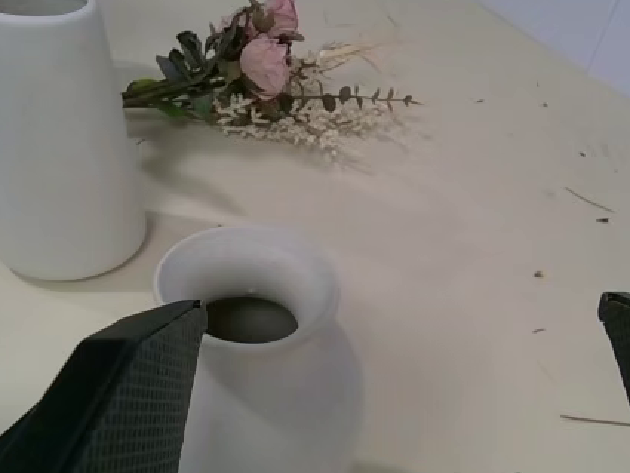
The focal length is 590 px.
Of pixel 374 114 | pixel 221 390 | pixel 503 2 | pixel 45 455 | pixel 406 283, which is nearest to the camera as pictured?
pixel 45 455

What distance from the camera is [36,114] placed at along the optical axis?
277 mm

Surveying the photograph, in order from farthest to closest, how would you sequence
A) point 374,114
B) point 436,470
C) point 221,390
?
point 374,114 → point 436,470 → point 221,390

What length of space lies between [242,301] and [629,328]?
0.10 metres

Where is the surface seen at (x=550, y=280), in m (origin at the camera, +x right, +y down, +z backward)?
(0.159, 0.030, -0.383)

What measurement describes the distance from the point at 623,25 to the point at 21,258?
69.1 cm

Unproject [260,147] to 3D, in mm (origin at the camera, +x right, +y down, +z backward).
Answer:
(-42, -70, -469)

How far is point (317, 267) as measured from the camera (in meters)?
0.16

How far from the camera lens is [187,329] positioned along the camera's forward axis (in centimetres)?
9.6

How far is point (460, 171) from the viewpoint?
0.48 metres

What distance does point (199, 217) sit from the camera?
389 mm

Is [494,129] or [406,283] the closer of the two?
[406,283]

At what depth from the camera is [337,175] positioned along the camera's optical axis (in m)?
0.45

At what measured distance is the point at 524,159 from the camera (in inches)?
20.24

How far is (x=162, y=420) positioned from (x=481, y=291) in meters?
0.31

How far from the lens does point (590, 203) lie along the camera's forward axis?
0.47m

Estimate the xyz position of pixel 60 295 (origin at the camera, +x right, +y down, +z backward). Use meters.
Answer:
(-0.136, 0.032, -0.322)

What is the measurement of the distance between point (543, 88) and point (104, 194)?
534 millimetres

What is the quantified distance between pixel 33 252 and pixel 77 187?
1.90 inches

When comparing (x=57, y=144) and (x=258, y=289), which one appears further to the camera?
(x=57, y=144)

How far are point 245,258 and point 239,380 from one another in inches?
1.41

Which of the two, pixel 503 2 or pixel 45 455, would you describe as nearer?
pixel 45 455

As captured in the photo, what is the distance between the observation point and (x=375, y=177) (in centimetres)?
45.9
